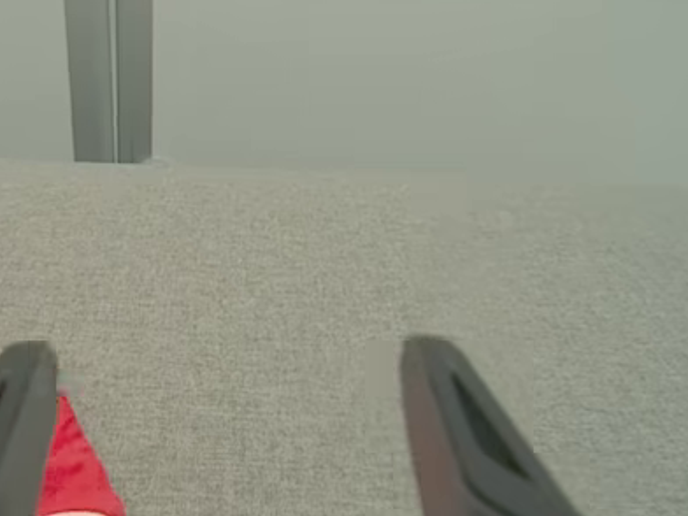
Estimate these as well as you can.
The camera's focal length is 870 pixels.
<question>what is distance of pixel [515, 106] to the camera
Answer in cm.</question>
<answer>74.6</answer>
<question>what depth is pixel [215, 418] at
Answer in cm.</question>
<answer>28.0</answer>
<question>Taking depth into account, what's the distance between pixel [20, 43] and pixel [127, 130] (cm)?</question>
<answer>11.2</answer>
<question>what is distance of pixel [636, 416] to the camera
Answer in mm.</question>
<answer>321</answer>
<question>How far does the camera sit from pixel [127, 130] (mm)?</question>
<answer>720</answer>
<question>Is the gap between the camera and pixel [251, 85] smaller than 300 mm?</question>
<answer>No.</answer>
